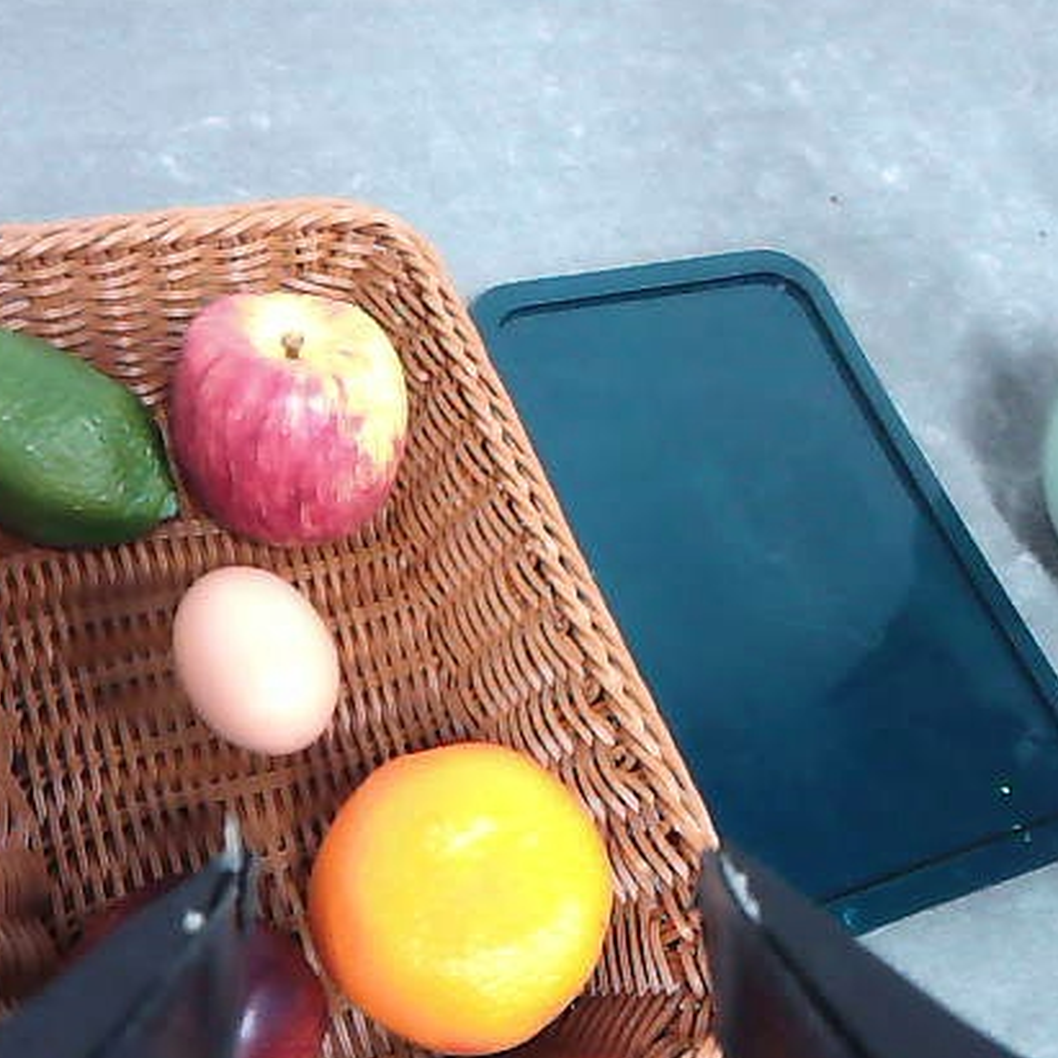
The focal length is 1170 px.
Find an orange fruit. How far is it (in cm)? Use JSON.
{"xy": [459, 899], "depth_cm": 28.0}
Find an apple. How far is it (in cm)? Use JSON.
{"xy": [287, 405], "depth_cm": 32.6}
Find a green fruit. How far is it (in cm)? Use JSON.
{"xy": [6, 423], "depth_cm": 32.4}
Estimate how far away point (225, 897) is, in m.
0.112
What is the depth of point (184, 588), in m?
0.369
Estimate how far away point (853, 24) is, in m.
0.616
